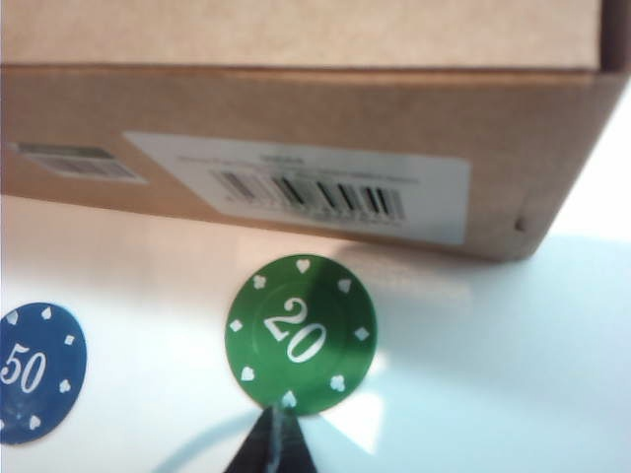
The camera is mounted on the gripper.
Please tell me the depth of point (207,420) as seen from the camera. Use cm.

11.1 centimeters

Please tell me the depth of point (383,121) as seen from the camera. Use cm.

5.7 centimeters

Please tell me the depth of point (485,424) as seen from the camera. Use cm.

9.5 centimeters

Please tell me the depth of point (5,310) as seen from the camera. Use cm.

13.6 centimeters

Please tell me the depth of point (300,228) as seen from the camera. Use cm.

11.2 centimeters

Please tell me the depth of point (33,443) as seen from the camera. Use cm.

12.1 centimeters

